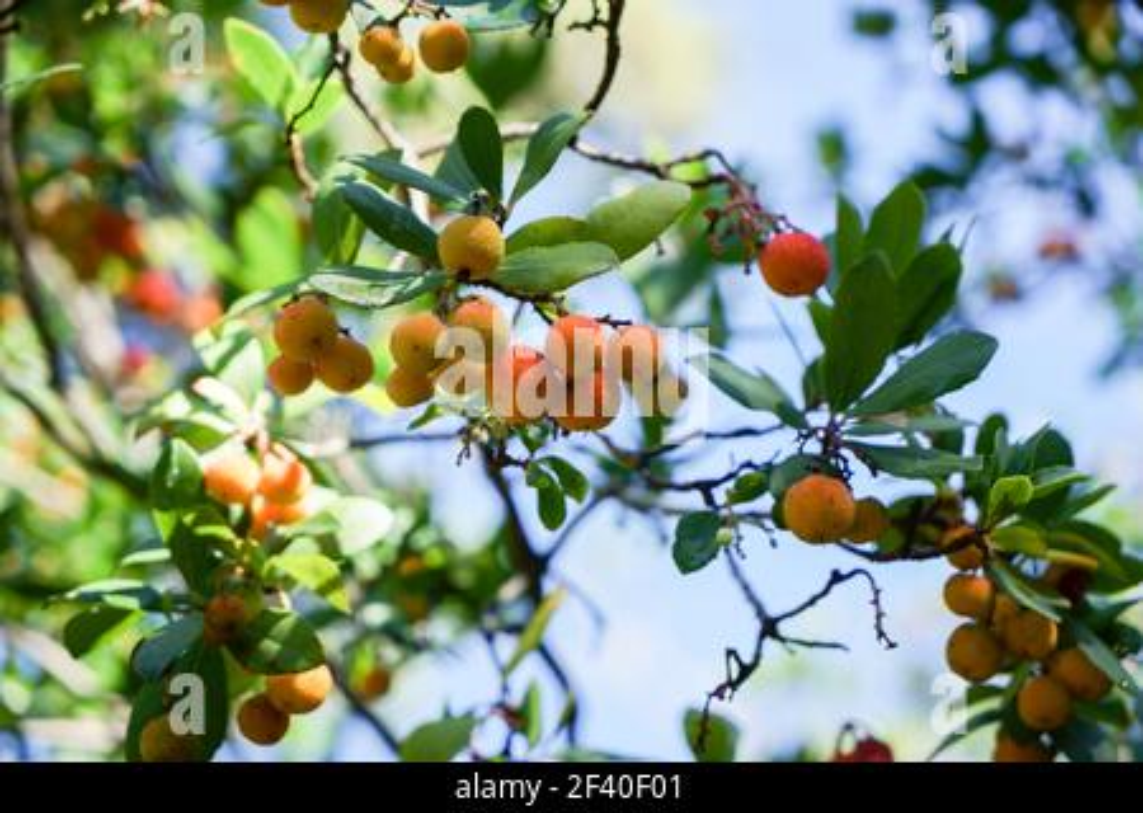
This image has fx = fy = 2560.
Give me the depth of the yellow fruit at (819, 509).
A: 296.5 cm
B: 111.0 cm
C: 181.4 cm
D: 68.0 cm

D

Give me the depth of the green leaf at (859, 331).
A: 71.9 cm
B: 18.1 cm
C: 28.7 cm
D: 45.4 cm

A

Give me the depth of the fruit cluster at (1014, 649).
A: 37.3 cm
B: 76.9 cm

B

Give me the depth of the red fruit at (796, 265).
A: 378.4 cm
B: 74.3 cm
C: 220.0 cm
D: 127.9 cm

B

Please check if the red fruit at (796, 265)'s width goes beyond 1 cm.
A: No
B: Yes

B

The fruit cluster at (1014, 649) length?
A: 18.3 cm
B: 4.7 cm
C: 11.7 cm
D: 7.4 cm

D

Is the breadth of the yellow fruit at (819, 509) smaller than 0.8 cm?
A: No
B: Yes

A

